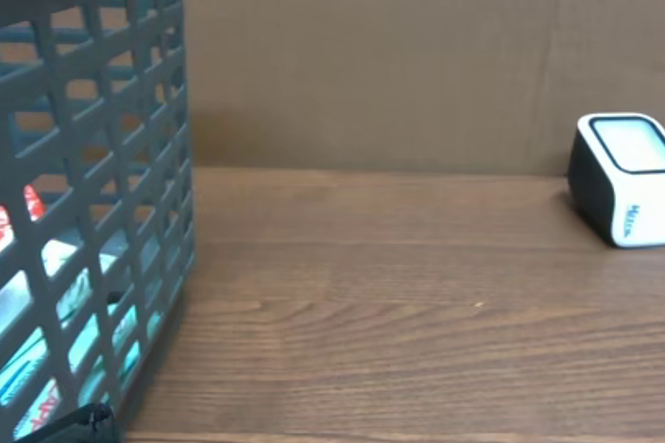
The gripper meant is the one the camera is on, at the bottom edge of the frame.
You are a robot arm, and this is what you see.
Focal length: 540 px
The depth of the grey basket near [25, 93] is 16 cm.
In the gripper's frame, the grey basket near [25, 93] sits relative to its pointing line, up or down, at 4 cm up.
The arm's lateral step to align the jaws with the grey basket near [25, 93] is 11 cm to the left.
